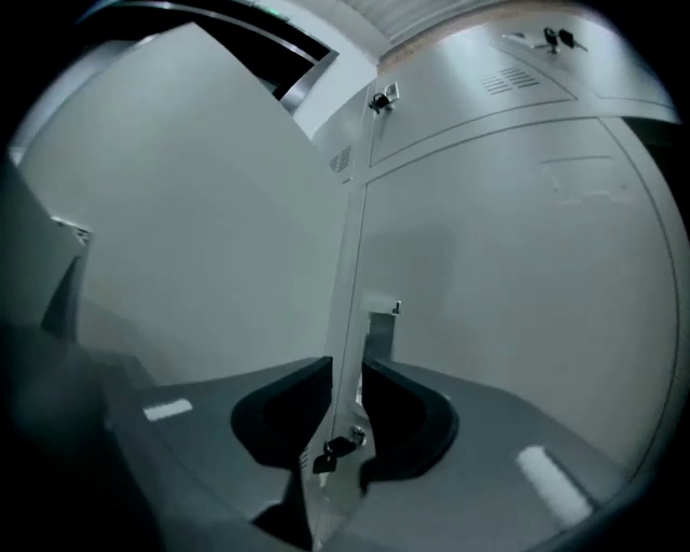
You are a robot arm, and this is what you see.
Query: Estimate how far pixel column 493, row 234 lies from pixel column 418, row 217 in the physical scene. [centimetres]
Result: Roughly 6.4 centimetres.
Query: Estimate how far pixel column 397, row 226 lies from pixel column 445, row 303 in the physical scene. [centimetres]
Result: Roughly 8.4 centimetres.
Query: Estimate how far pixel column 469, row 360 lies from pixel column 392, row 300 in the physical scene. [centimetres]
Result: Roughly 7.5 centimetres.
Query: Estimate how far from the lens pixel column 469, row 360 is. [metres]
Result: It's 0.084 metres away.
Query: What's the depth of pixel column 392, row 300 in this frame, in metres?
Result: Maybe 0.139 metres.
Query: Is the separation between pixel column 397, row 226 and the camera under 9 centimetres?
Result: No
